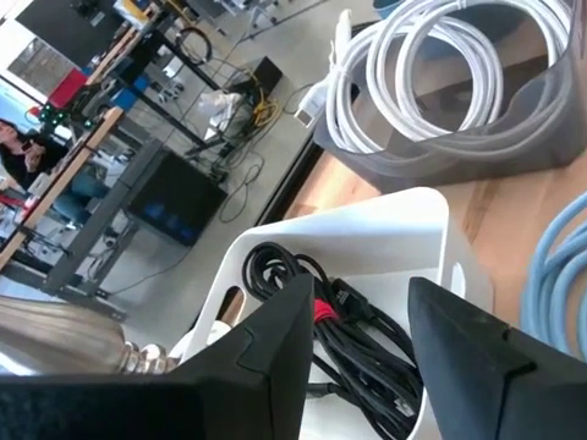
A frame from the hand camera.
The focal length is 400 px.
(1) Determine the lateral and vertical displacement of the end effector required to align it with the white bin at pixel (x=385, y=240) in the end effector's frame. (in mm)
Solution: Shift 31 mm right and 48 mm down.
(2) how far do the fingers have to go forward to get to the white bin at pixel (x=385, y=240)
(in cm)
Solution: Roughly 15.5 cm ahead of the tips.
